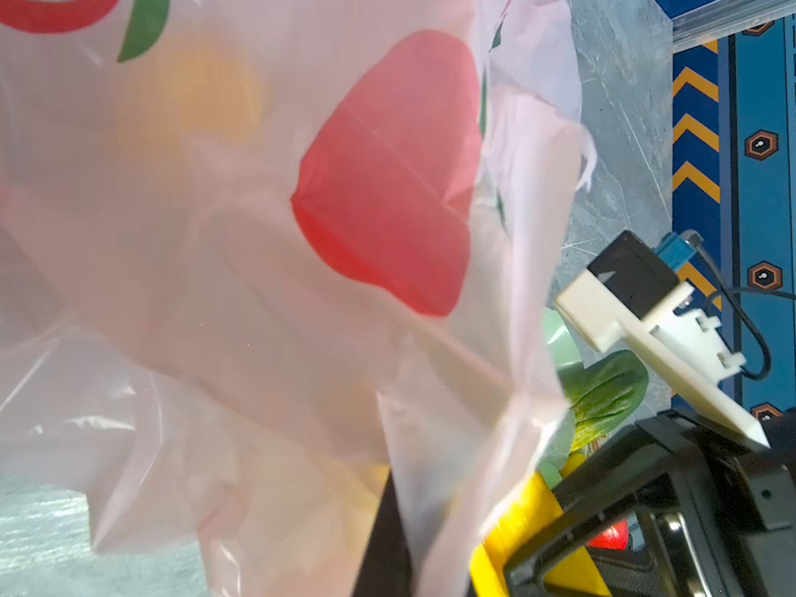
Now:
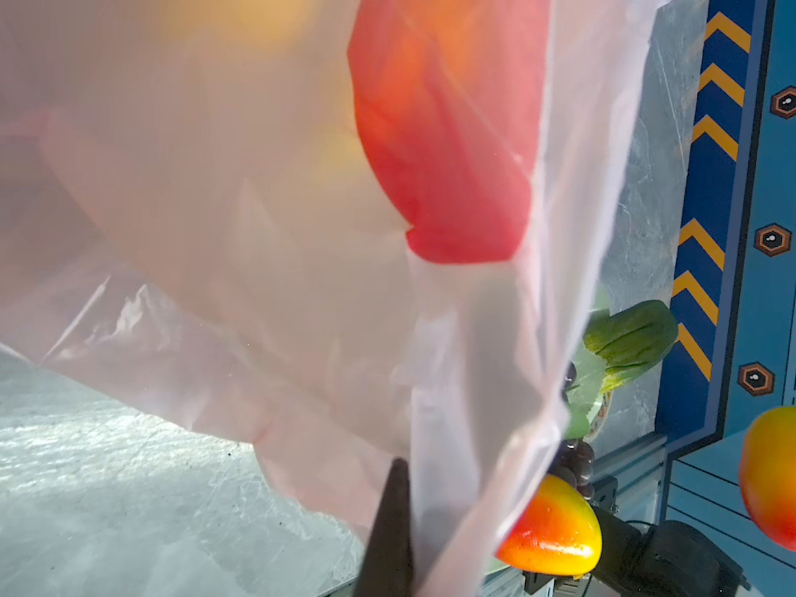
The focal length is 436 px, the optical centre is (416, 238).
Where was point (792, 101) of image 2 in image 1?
[764, 143]
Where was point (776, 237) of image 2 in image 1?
[768, 274]
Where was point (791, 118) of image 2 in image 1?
[766, 159]
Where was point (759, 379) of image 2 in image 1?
[771, 419]
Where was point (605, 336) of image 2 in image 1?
[580, 389]
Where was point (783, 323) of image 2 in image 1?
[787, 360]
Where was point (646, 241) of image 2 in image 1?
hidden
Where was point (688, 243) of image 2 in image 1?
hidden
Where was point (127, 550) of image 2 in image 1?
out of view
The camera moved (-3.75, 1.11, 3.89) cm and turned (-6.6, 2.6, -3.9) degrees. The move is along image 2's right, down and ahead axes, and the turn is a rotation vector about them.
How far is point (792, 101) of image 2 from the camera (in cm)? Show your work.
Same point in image 1: (764, 143)
Lens distortion: small, but non-square pixels can throw off triangulation
Depth ≈ 67.0 cm
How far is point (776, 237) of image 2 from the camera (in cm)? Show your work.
Same point in image 1: (768, 274)
Lens distortion: small
Without the rotation = (768, 274) rotated by (6.6, -2.6, 3.9) degrees = (733, 246)
Shift in x = 733 - 776 = -43 px
Pixels from centre = 733 - 416 = 317 px
Depth = (focal length × move right - pixels from centre × move ahead) / shift = (436 × (-3.75) - 317 × 3.89) / (-43) = (-1635 - 1233.13) / (-43) = -2868.13 / (-43) = 66.7 cm
